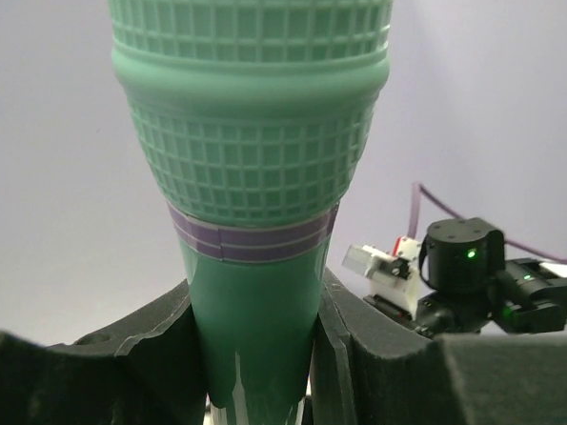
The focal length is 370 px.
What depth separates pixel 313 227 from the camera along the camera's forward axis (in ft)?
0.234

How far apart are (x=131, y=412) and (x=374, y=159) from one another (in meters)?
1.018

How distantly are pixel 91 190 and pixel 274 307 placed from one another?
758mm

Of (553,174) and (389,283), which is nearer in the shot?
(389,283)

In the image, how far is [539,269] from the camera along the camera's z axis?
40.8 cm

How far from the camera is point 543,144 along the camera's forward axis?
74.6 centimetres

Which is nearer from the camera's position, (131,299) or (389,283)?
(389,283)

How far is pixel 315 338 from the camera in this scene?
101mm

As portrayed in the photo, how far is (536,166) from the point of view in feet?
2.495

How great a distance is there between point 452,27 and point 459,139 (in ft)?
0.808

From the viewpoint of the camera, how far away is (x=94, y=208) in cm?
74.8

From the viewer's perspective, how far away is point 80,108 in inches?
26.76

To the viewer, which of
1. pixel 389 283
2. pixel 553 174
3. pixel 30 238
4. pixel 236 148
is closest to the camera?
pixel 236 148

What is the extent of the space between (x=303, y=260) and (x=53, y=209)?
75.9cm

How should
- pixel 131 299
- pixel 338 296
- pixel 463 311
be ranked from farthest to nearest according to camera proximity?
pixel 131 299 → pixel 463 311 → pixel 338 296

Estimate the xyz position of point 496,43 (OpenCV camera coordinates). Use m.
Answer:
(0.440, -0.350, 0.776)

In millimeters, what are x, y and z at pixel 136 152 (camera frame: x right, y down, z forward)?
(-306, -124, 776)

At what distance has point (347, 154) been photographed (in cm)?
6.5

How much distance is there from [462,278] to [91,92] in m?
0.680

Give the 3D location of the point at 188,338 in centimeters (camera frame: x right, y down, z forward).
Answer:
(-2.4, 3.1, 9.1)

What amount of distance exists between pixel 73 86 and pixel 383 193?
75.9cm

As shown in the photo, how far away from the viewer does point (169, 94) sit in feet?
0.173

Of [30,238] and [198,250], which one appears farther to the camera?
[30,238]
